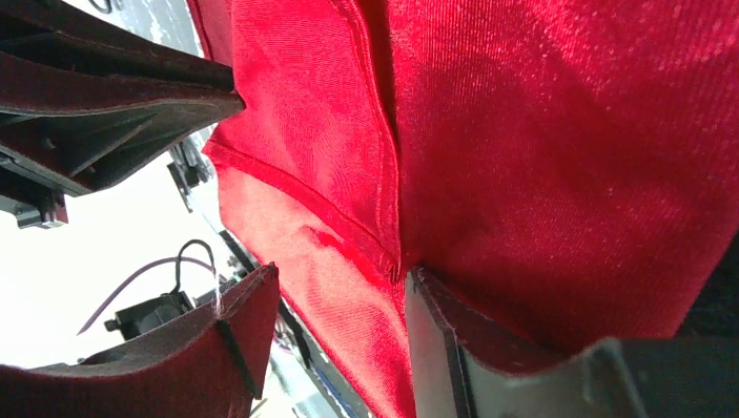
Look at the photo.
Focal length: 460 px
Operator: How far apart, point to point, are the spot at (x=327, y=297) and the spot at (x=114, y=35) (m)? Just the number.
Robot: 0.136
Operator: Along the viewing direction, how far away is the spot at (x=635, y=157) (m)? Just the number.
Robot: 0.070
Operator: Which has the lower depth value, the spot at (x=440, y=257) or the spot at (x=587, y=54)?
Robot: spot at (x=587, y=54)
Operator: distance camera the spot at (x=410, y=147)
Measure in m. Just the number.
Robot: 0.115
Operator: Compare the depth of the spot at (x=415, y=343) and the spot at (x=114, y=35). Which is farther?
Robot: spot at (x=114, y=35)
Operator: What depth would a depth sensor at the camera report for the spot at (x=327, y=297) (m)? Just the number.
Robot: 0.200
